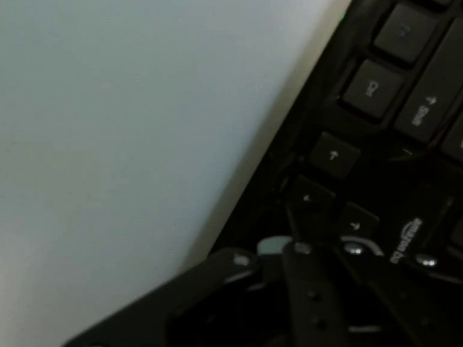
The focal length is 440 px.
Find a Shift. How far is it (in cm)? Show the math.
Position in the image: (443, 81)
Edge pixels: (425, 70), (459, 90)
Apparent span = √((459 - 425)² + (90 - 70)²) = 39 px
Actual span ≈ 1.4 cm
Depth = focal length × actual span / apparent span = 440 × 1.4 / 39 = 15.8 cm
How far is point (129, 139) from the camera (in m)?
0.197
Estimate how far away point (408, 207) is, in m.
0.166
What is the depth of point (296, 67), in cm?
18.7
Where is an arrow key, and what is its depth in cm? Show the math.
Position in the image: (333, 155)
Edge pixels: (315, 145), (352, 167)
Apparent span = √((352 - 315)² + (167 - 145)²) = 43 px
Actual span ≈ 1.7 cm
Depth = focal length × actual span / apparent span = 440 × 1.7 / 43 = 17.4 cm
